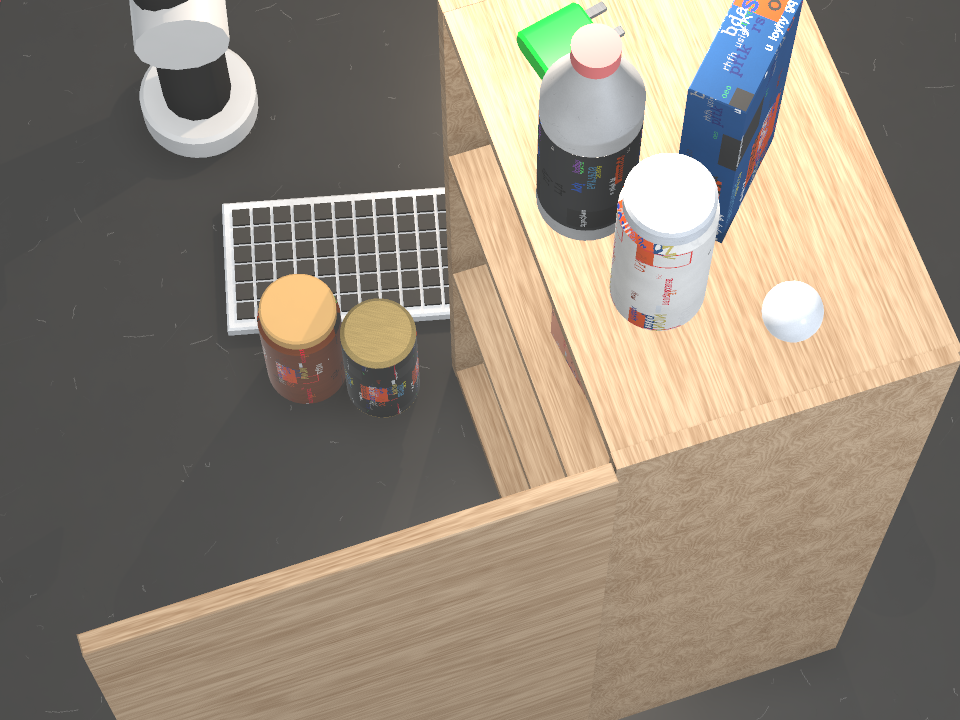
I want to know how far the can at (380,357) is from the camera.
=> ~2.14 m
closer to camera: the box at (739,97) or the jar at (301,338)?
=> the box
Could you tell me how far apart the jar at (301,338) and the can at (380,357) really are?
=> ~0.07 m
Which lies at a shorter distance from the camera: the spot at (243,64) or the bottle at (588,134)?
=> the bottle at (588,134)
